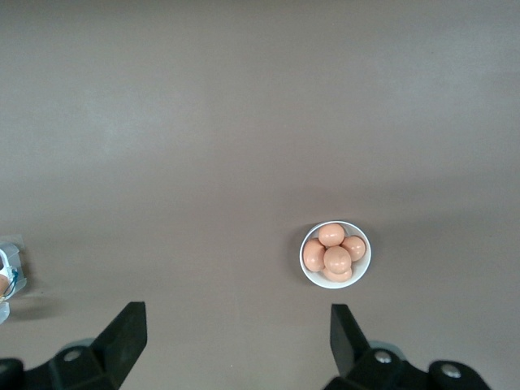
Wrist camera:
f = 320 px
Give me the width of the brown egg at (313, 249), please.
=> 1.3 inches, roughly.
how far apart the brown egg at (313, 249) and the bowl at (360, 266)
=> It comes to 3.4 inches.
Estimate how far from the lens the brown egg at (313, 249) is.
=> Around 20.8 inches.
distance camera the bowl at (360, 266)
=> Maybe 21.0 inches.
